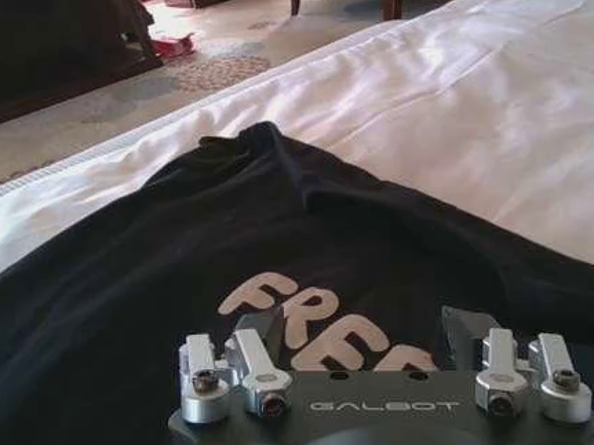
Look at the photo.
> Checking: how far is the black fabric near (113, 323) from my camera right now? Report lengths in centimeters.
Its depth is about 35.9 centimeters.
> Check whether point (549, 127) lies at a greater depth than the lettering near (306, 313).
yes
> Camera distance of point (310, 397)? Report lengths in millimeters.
136 millimeters, roughly.
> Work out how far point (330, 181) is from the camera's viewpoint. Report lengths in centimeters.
That's 43.4 centimeters.
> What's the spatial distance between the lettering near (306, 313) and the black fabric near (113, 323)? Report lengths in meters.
~0.125 meters
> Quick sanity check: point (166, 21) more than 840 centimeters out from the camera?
no
